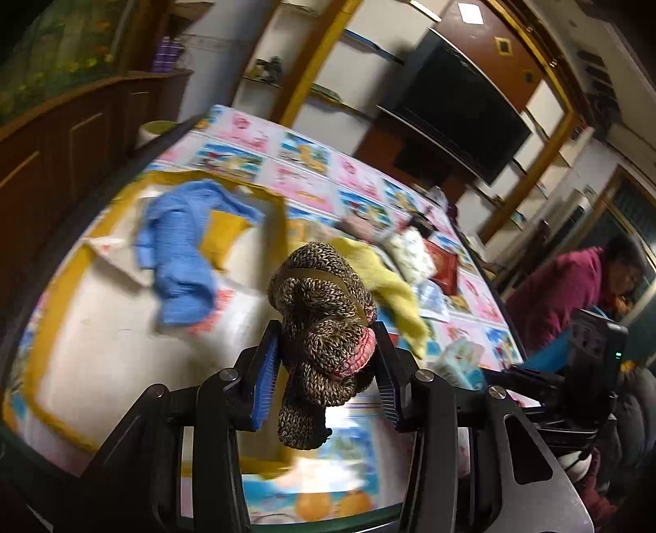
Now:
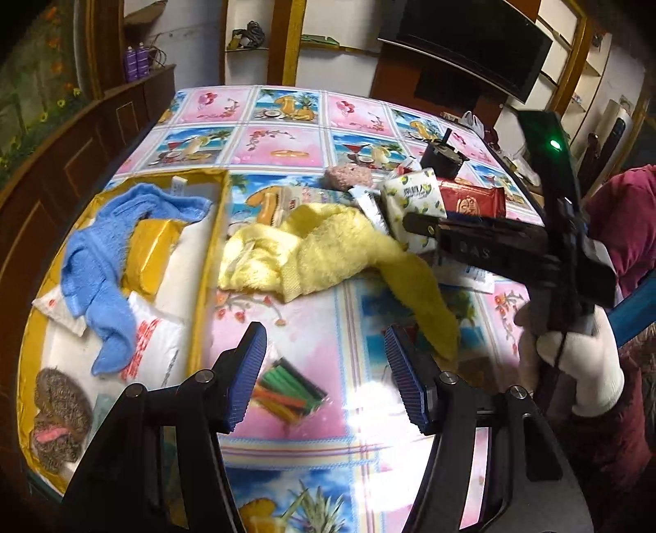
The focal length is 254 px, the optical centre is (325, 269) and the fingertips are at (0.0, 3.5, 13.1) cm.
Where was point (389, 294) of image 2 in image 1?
[387, 310]
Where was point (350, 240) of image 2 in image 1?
[375, 267]
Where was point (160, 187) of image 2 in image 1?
[227, 189]
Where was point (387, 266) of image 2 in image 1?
[392, 291]
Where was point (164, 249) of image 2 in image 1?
[233, 239]
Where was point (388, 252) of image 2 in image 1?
[396, 281]
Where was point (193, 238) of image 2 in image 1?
[249, 239]
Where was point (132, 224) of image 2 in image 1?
[210, 210]
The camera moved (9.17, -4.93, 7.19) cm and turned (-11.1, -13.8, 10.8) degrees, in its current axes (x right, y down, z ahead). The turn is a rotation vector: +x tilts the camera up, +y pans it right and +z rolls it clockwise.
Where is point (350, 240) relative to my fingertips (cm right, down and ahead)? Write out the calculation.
Match in image 1: (375, 267)
Lens distortion: small
With the camera's turn undone = (375, 267) rotated by (11.1, 13.8, -10.8) degrees = (439, 198)
Parallax in x = 439 − 350 = 89 px
Pixels from centre = 439 − 325 = 114 px
Depth = (focal length × move right − pixels from centre × move ahead) / parallax = (254 × 9.17 − 114 × 7.19) / 89 = (2329.18 − 819.66) / 89 = 1509.52 / 89 = 17.0 cm
Right of the camera = (x − centre x) × depth / focal length = (350 − 325) × 17.0 / 254 = 1.7 cm
Down from the camera = (y − centre y) × depth / focal length = (240 − 269) × 17.0 / 254 = -1.9 cm
Offset = (right, down, depth) − fingertips = (1.7, -1.9, 17.0) − (0.0, 3.5, 13.1) = (1.7, -5.4, 3.9) cm
Would the fingertips close on that exact spot? no
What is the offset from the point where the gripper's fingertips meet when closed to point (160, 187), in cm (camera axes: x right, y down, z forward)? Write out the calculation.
Match in image 1: (227, 189)
Lens distortion: too large to triangulate
Estimated depth ≈ 20.8 cm
Right of the camera ≈ -16.6 cm
Down from the camera ≈ -8.3 cm
Offset = (right, down, depth) − fingertips = (-16.6, -8.3, 20.8) − (0.0, 3.5, 13.1) = (-16.6, -11.8, 7.7) cm
Would the fingertips close on that exact spot? no
